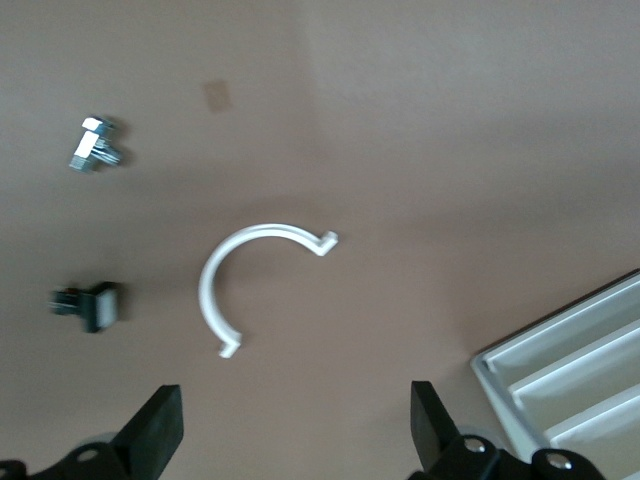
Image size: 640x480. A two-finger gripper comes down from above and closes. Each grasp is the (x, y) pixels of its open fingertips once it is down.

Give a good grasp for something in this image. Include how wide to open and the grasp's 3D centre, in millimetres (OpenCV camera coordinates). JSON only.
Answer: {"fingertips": [[211, 241], [233, 258]], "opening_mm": 32, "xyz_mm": [-115, 7, 443]}

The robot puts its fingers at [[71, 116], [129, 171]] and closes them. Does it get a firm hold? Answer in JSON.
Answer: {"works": true}

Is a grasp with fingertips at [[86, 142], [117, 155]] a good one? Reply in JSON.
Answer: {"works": false, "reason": "too_narrow"}

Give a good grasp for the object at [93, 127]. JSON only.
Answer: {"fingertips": [[73, 136], [130, 165]]}

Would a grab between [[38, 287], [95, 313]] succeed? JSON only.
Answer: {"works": false, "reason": "finger_hits_object"}

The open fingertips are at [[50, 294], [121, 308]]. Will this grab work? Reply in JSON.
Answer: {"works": true}

